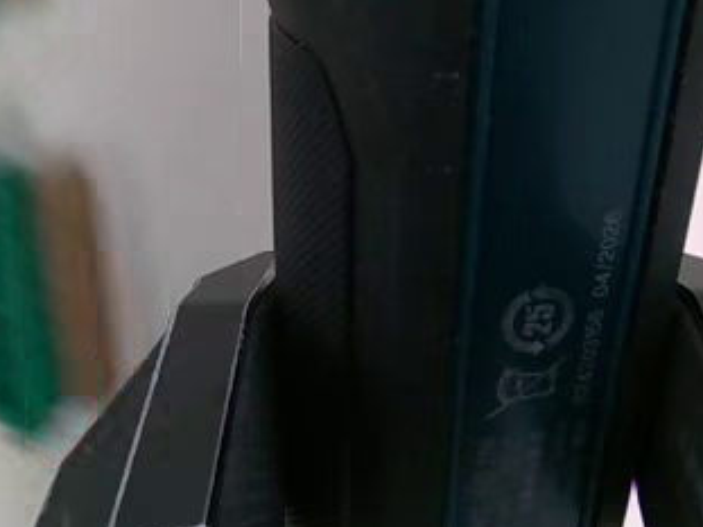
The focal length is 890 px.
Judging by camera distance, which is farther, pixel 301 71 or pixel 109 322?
pixel 109 322

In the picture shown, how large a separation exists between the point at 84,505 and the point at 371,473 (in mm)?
24

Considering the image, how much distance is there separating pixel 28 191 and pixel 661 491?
120 mm

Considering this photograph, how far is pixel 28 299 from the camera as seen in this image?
157mm

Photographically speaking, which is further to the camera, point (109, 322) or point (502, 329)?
point (109, 322)

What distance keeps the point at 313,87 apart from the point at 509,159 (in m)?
0.02

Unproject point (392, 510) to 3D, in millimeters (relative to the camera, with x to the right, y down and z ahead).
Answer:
(4, 21, 78)

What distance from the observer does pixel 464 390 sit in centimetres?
7.0

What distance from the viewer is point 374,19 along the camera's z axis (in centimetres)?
6.1

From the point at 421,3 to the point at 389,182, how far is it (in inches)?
0.52

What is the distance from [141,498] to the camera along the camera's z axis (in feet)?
0.20

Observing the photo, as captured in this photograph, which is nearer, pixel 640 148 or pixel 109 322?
pixel 640 148

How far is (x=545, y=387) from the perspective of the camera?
0.234ft

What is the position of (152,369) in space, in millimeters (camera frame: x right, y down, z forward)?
(-16, 8, 71)

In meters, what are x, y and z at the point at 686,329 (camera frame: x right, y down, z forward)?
(0.028, 0.006, 0.074)

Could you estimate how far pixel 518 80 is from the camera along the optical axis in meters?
0.06

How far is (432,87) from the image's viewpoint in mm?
61

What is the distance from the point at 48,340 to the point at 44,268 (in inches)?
0.50

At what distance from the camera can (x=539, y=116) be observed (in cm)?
6.1

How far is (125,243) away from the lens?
0.16m
